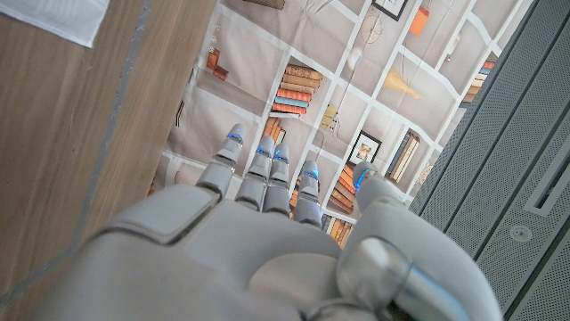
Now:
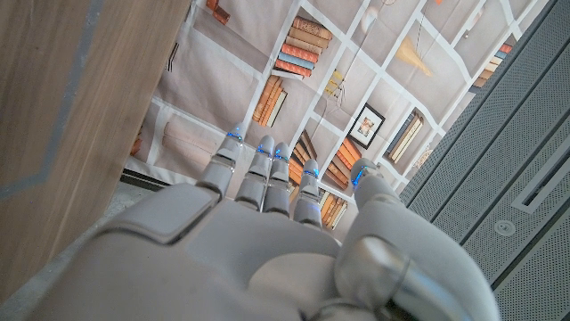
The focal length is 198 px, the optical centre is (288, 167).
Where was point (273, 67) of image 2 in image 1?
[271, 110]
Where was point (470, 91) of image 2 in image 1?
[461, 107]
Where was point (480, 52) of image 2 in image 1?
[464, 71]
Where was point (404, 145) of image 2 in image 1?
[404, 164]
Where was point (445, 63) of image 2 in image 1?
[432, 85]
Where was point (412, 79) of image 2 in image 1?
[403, 104]
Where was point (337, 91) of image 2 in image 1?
[332, 123]
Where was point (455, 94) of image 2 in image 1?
[446, 111]
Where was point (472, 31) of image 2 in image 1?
[453, 54]
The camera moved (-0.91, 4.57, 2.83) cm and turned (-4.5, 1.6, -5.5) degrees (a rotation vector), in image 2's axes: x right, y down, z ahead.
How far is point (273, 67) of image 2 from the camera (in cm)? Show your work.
In image 1: (271, 110)
Lens distortion: small, but non-square pixels can throw off triangulation
Estimated depth: about 53.0 cm
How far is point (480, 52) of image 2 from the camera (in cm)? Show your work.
In image 1: (464, 71)
Lens distortion: small, but non-square pixels can throw off triangulation
Estimated depth: about 62.0 cm
